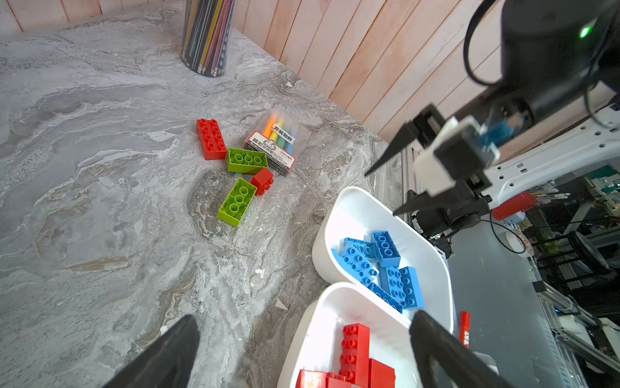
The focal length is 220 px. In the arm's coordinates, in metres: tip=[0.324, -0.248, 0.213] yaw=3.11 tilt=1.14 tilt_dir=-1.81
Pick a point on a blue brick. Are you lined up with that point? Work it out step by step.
Blue brick: at (414, 301)
Where the gripper would land, going straight down: (227, 354)
Offset right in the picture ~ 0.289 m
Offset up in the picture ~ 0.072 m
Picture right, in the arm's axes = (cos(yaw), sin(yaw)) = (cos(3.11), sin(3.11)) = (-1.000, 0.032)
Picture up, in the arm's axes = (-sin(yaw), cos(yaw)) = (-0.032, -1.000)
Move = offset right * picture right + offset up * picture up = 0.289 * (-1.000, 0.032) + 0.072 * (-0.032, -1.000) = (-0.291, -0.063) m
Target = tip + move = (0.324, -0.248) + (-0.291, -0.063) = (0.033, -0.311) m
Length of the move = sqrt((-0.291)**2 + (-0.063)**2) = 0.298 m
Lined up (within 0.02 m)? 0.298 >= 0.02, so no
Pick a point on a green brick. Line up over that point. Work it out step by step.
Green brick: at (240, 197)
Where the gripper would land, going straight down: (227, 354)
Offset right in the picture ~ -0.021 m, after correcting for the viewing angle (in raw pixels, the point is right of the landing spot)
Offset up in the picture ~ 0.179 m
Picture right, in the arm's axes = (cos(yaw), sin(yaw)) = (cos(3.11), sin(3.11)) = (-1.000, 0.032)
Picture up, in the arm's axes = (-sin(yaw), cos(yaw)) = (-0.032, -1.000)
Move = offset right * picture right + offset up * picture up = -0.021 * (-1.000, 0.032) + 0.179 * (-0.032, -1.000) = (0.015, -0.180) m
Target = tip + move = (0.324, -0.248) + (0.015, -0.180) = (0.339, -0.428) m
Length of the move = sqrt(0.015**2 + (-0.180)**2) = 0.181 m
Lined up already (within 0.02 m)? 0.181 >= 0.02, so no
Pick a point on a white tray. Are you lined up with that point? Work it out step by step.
White tray: at (358, 216)
Where the gripper would land, going straight down: (227, 354)
Offset right in the picture ~ 0.203 m
Offset up in the picture ~ 0.211 m
Picture right, in the arm's axes = (cos(yaw), sin(yaw)) = (cos(3.11), sin(3.11)) = (-1.000, 0.032)
Picture up, in the arm's axes = (-sin(yaw), cos(yaw)) = (-0.032, -1.000)
Move = offset right * picture right + offset up * picture up = 0.203 * (-1.000, 0.032) + 0.211 * (-0.032, -1.000) = (-0.210, -0.205) m
Target = tip + move = (0.324, -0.248) + (-0.210, -0.205) = (0.114, -0.453) m
Length of the move = sqrt((-0.210)**2 + (-0.205)**2) = 0.293 m
Lined up (within 0.02 m)? 0.293 >= 0.02, so no
